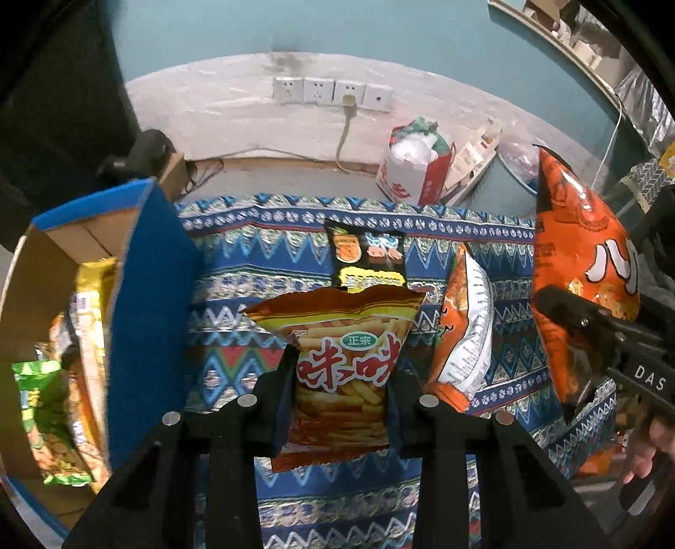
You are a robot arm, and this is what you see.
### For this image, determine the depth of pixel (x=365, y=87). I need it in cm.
The depth is 57 cm.

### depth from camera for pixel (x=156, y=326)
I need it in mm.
It's roughly 155 mm from the lens.

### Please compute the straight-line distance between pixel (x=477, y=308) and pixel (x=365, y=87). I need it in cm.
roughly 68 cm

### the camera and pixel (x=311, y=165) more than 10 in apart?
yes

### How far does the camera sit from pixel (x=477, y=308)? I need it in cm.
Looks like 21 cm.

